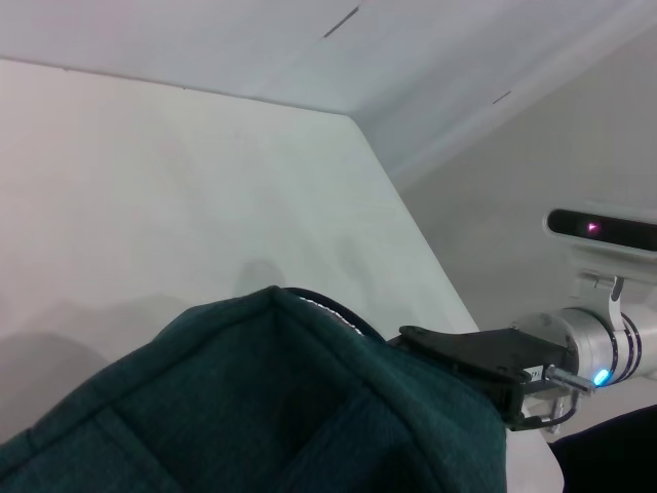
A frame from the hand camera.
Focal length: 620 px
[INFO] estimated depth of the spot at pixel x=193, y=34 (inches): 19
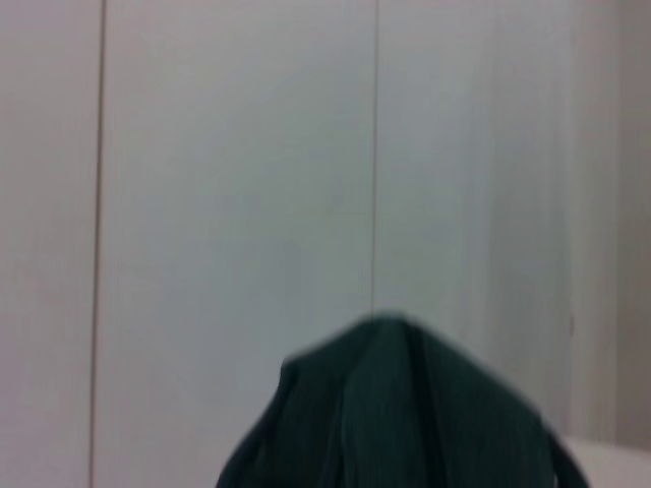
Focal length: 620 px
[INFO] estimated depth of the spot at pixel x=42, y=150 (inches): 17
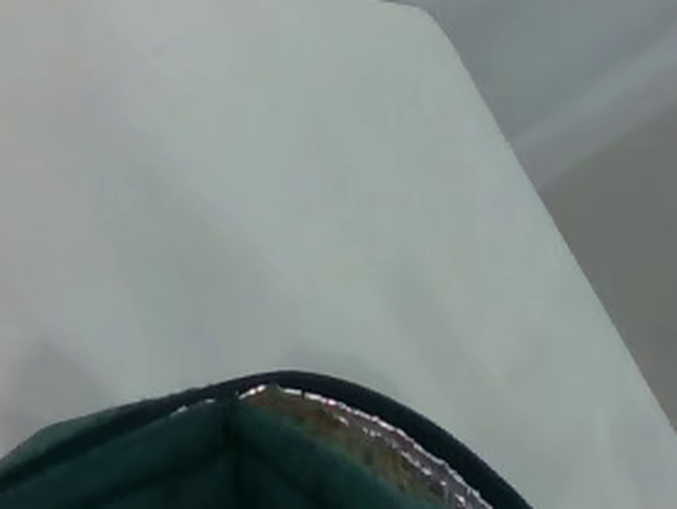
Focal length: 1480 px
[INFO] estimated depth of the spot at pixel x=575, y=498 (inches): 28
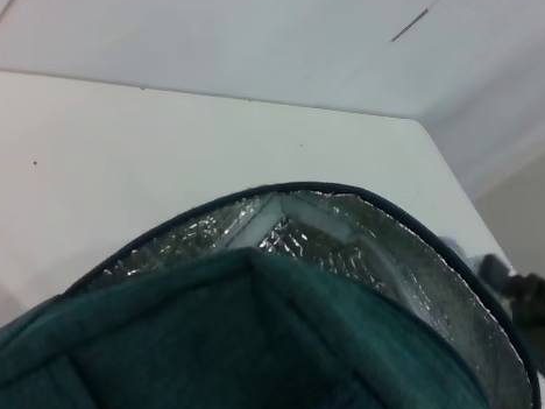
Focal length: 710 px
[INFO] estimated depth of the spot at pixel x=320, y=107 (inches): 29
